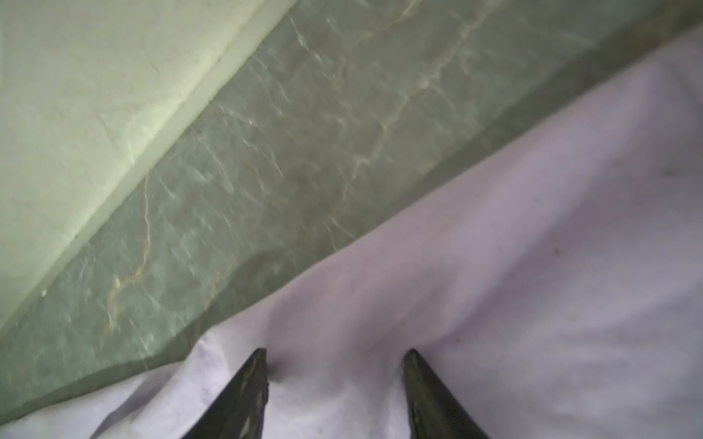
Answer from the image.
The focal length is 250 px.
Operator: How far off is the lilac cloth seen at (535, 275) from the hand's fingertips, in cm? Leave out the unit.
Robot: 7.5
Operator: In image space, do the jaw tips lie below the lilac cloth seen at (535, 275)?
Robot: yes
